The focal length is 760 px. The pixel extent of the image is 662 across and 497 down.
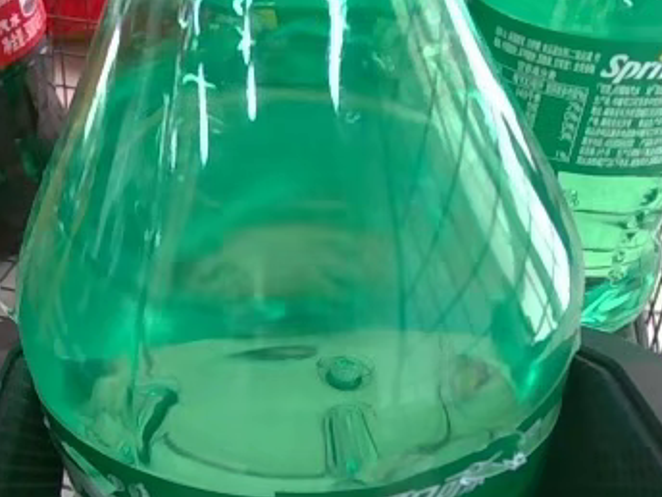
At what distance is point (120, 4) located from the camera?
0.227 ft

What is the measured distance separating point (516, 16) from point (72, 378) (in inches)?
5.47

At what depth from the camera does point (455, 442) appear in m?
0.07

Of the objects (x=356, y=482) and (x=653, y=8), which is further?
(x=653, y=8)

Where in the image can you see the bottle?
(301, 314)

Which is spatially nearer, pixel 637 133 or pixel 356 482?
pixel 356 482

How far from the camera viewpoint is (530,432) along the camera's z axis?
7.1cm

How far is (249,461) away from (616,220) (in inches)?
5.95

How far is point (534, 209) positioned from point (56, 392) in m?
0.05

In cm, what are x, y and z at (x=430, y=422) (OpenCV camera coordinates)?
(0.8, 1.5, 6.6)

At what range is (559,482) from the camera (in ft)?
0.28

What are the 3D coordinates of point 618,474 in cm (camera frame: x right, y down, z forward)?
(2.7, 2.1, 7.5)

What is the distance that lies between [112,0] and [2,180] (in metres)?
0.19

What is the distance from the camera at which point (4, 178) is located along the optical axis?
240 mm

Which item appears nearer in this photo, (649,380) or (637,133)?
(649,380)

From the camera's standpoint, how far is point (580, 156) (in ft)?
0.59

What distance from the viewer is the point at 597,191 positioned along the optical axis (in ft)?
0.61

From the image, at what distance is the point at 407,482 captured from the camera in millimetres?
65
